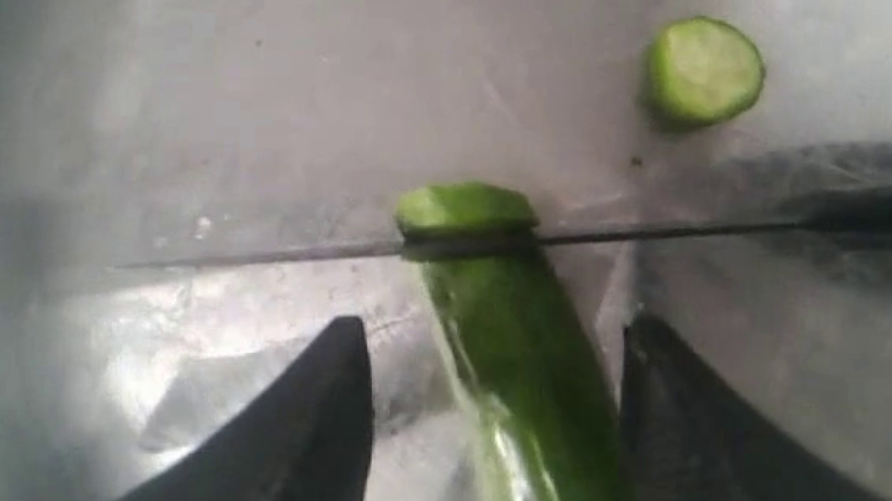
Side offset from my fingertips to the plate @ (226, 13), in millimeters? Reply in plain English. The horizontal offset in the image from the tool tip to the plate @ (226, 13) is 52 mm left.
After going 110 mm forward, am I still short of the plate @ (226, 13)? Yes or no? No.
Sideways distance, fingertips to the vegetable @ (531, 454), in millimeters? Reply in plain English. The lateral move that lines the hand up with the vegetable @ (531, 454) is 5 mm right.
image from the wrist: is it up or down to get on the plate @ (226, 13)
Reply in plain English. Per the wrist feed, pointing the jaws at the plate @ (226, 13) needs a move up.
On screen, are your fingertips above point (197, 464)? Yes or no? Yes.
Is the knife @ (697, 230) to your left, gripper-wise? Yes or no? No.
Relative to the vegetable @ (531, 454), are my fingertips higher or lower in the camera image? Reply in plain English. The fingertips are higher in the camera image.
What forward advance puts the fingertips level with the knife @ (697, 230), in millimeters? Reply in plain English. The along-axis distance from the fingertips to the knife @ (697, 230) works out to 42 mm.
